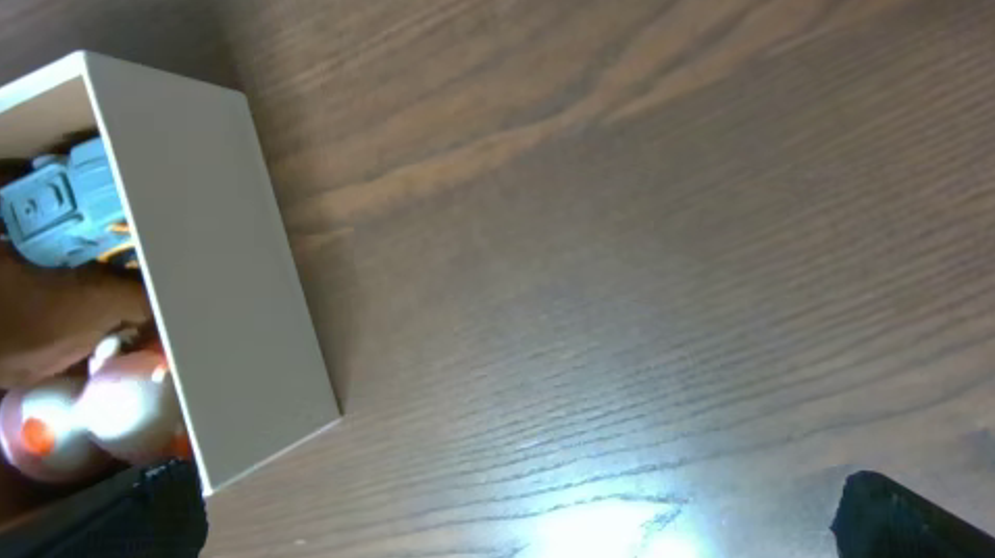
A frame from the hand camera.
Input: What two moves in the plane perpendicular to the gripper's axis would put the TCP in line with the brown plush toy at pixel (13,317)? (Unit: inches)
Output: It's 9.6 in left and 3.3 in down in the gripper's frame.
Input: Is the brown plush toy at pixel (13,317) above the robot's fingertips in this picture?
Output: Yes.
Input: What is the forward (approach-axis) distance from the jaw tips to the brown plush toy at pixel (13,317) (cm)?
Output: 21.1 cm or so.
